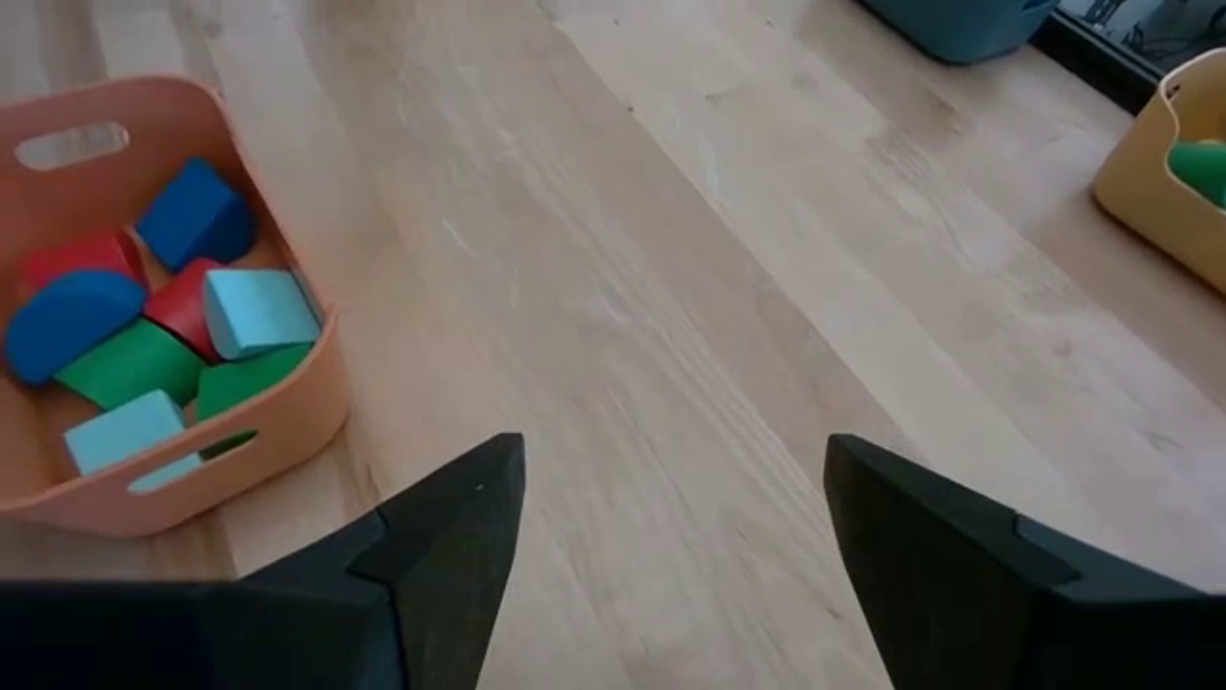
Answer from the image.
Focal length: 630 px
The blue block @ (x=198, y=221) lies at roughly 23.5 centimeters from the camera.
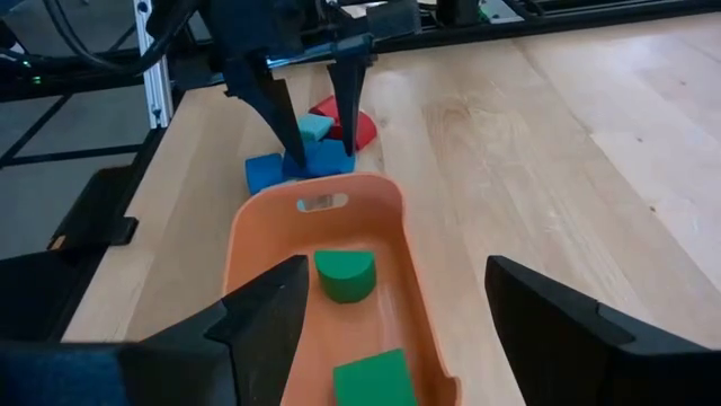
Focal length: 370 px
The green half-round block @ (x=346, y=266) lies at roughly 22.2 centimeters from the camera.
